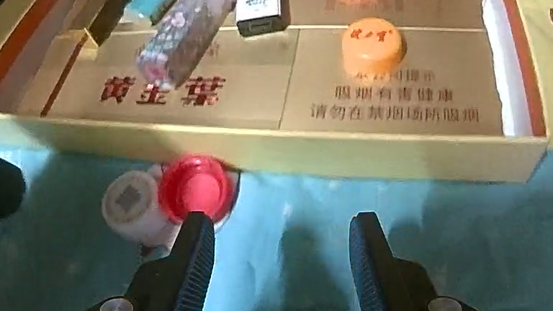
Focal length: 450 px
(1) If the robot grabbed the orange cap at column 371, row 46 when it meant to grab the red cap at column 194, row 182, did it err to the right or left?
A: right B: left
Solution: A
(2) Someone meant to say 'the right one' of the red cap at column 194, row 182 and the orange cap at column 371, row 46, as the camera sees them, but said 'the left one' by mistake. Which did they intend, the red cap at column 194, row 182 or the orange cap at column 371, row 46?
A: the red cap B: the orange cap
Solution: B
